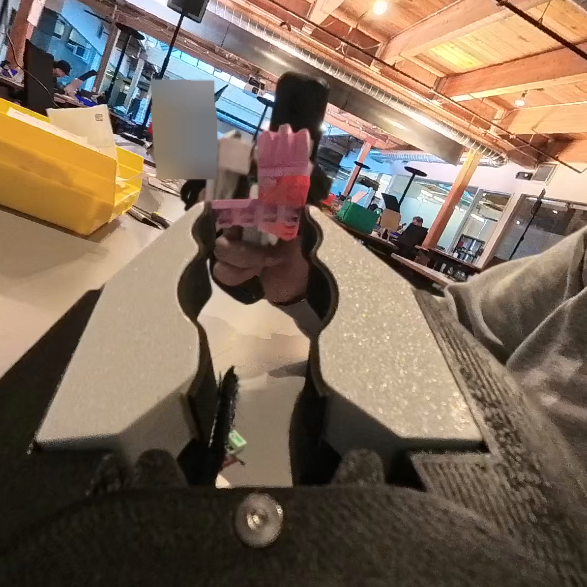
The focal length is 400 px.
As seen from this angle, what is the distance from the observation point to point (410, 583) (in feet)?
0.165

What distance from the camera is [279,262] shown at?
1.016ft

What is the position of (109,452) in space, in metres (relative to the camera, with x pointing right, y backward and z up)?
(-0.029, -0.063, -0.024)

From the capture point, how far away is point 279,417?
0.968 feet

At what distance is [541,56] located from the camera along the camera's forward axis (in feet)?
15.140

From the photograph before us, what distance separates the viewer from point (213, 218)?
0.416ft

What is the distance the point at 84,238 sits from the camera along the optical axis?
45.2cm

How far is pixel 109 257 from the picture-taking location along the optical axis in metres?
0.429

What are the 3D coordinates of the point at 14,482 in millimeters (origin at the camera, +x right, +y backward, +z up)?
(-41, -58, -27)

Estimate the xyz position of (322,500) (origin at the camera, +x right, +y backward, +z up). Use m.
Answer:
(0.003, -0.056, -0.026)

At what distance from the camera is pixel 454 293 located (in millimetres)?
464

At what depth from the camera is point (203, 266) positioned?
10.3 centimetres
